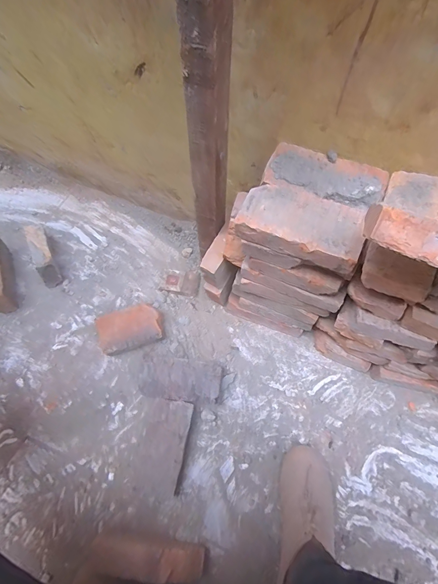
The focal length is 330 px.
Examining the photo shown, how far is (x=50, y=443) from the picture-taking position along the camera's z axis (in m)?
0.711

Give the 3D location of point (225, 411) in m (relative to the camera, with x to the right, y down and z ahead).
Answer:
(0.013, 0.253, 0.704)

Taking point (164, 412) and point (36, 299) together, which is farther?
point (36, 299)

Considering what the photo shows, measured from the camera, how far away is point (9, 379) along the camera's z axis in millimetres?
767

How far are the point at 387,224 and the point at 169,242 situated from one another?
66.8 centimetres

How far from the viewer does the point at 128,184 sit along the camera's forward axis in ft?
2.998

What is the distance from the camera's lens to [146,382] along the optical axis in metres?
0.709

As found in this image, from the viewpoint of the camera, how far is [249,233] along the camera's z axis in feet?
1.674

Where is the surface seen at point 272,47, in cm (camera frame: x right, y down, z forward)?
(7.2, -33.2, 45.3)

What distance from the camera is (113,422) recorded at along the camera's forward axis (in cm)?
71.6

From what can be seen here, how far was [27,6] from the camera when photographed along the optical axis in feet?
1.891

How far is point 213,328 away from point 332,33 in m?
0.581

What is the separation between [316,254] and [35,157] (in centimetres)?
93.6

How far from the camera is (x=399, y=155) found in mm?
501

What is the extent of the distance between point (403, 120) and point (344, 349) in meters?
0.437

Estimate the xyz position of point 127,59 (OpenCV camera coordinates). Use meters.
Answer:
(-0.157, -0.398, 0.570)

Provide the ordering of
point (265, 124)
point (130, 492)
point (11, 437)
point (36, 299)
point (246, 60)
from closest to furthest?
point (246, 60) < point (265, 124) < point (130, 492) < point (11, 437) < point (36, 299)

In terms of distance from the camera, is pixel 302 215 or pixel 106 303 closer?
pixel 302 215

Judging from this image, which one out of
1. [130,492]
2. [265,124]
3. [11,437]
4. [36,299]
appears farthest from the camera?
[36,299]

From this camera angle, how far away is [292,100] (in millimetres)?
507

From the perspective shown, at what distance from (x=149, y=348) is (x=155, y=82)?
53.8 centimetres

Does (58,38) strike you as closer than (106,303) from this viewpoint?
Yes

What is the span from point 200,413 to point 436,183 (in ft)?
1.919
